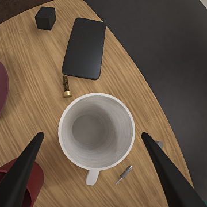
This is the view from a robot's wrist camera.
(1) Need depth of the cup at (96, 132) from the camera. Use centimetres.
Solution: I'd estimate 23.8 cm.
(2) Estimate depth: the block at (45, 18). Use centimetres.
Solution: It's about 21.2 cm away.
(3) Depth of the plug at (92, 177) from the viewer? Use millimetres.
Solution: Somewhere near 217 mm.
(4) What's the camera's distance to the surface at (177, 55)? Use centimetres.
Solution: 138.2 cm.
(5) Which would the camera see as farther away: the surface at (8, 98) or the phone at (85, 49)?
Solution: The more distant is the phone at (85, 49).
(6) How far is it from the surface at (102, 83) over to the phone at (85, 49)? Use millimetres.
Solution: That's roughly 79 mm.
